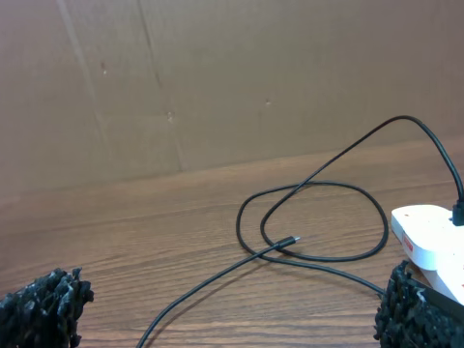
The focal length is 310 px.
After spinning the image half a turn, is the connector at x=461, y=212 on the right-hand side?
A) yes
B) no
B)
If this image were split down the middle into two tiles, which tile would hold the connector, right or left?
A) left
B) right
B)
